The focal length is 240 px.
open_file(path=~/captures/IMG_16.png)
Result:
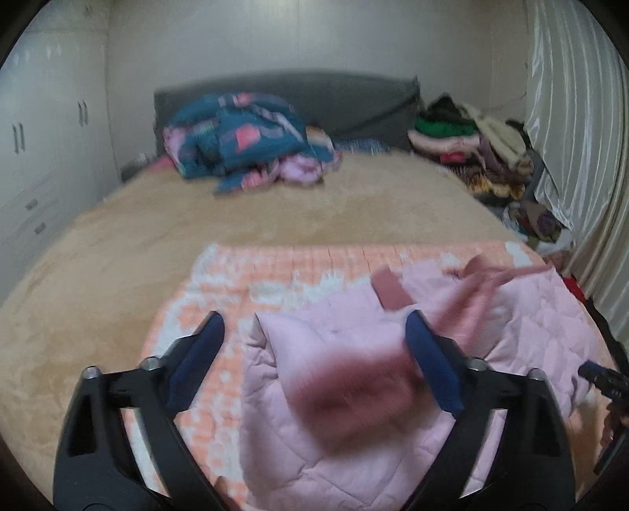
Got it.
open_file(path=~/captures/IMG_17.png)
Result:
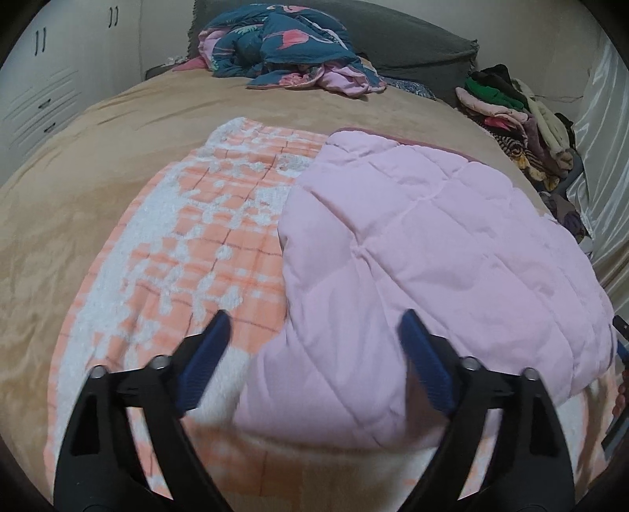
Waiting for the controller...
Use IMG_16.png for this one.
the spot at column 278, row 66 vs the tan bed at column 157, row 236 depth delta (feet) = 2.9
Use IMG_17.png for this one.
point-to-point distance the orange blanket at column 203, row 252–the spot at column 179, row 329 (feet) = 0.3
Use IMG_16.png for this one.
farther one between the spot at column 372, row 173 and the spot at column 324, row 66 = spot at column 324, row 66
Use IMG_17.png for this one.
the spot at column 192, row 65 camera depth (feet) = 3.4
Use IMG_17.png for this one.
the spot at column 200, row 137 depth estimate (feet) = 1.3
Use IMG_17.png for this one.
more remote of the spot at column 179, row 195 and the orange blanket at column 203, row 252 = spot at column 179, row 195
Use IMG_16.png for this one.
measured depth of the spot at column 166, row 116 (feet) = 4.9
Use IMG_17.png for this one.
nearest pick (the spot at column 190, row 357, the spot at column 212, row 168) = spot at column 190, row 357
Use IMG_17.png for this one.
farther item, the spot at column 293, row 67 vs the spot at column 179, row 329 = spot at column 293, row 67
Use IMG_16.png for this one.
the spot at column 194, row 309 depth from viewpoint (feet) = 1.3
